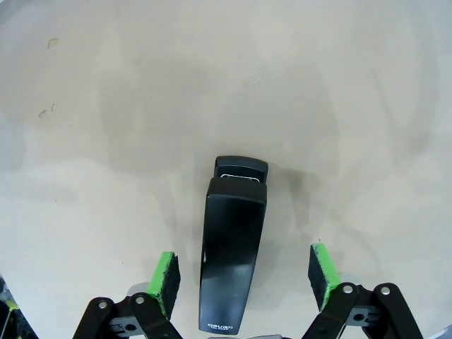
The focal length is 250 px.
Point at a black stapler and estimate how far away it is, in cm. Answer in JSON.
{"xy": [236, 198], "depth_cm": 11.4}
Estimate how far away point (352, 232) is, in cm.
17.3
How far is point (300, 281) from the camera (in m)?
0.184
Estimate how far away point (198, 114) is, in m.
0.160
